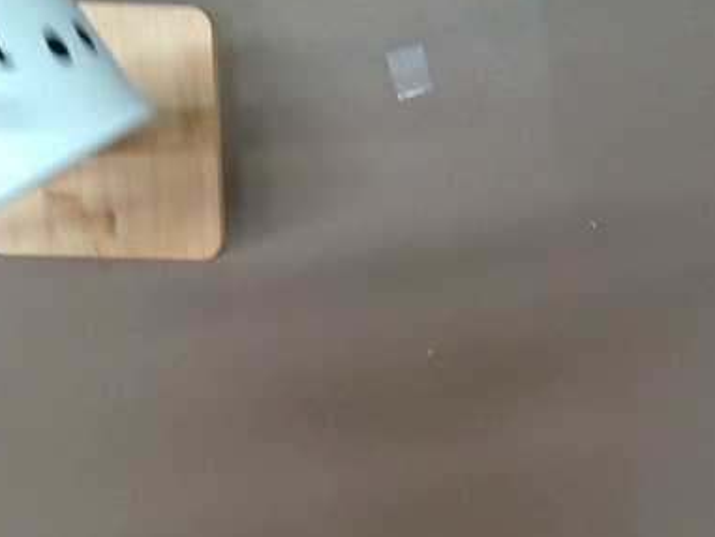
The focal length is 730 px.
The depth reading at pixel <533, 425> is 0.524 m.
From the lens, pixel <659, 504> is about 0.527 m away.
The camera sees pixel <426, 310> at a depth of 0.515 m.
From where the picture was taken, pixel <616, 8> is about 0.473 m away.
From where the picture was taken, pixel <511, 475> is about 0.531 m away.
